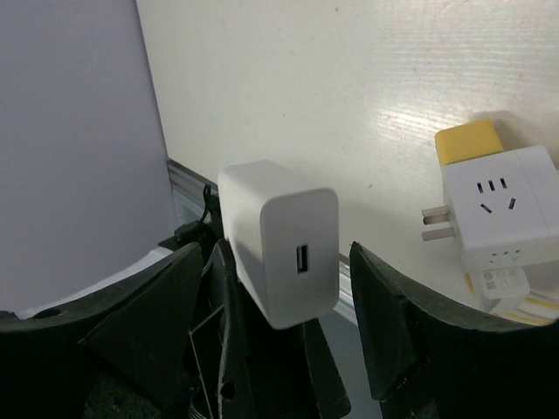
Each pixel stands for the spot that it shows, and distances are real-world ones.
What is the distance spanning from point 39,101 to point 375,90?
597 millimetres

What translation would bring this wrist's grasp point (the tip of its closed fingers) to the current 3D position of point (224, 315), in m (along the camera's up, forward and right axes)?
(-0.037, 0.026, -0.027)

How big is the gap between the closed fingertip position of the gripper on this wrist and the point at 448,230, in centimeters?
13.9

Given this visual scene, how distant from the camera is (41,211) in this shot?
0.66 meters

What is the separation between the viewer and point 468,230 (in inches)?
7.84

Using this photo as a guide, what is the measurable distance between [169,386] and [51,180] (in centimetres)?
69.4

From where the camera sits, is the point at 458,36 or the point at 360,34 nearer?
the point at 458,36

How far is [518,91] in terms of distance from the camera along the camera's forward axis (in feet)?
0.79

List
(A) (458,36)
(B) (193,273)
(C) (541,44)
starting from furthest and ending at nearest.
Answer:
1. (A) (458,36)
2. (C) (541,44)
3. (B) (193,273)

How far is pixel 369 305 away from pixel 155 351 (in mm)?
66

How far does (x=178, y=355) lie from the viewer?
118 mm

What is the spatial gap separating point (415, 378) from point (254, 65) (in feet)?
1.46

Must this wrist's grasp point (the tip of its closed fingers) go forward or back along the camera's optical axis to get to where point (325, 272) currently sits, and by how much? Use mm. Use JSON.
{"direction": "back", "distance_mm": 19}

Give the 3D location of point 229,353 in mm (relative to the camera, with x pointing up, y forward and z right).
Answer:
(-74, 173, -29)

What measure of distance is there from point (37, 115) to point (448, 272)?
2.308 ft

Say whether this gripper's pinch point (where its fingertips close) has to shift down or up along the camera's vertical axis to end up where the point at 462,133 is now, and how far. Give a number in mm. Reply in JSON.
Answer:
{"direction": "up", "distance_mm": 73}

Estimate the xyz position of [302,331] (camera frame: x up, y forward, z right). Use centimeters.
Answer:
(-7.0, 19.5, 0.9)

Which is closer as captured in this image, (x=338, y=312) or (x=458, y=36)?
(x=458, y=36)

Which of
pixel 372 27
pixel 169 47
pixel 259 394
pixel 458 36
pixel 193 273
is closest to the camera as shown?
pixel 193 273

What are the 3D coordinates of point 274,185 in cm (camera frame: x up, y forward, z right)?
(0.8, 12.4, -0.4)

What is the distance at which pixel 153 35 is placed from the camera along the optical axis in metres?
0.64

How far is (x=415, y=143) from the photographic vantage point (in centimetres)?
31.5

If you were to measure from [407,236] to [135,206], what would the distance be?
2.099 ft

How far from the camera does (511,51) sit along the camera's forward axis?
0.774 ft

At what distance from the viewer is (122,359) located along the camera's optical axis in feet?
0.26

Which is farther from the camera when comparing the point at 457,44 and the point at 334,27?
the point at 334,27

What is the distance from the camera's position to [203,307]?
20.5 centimetres
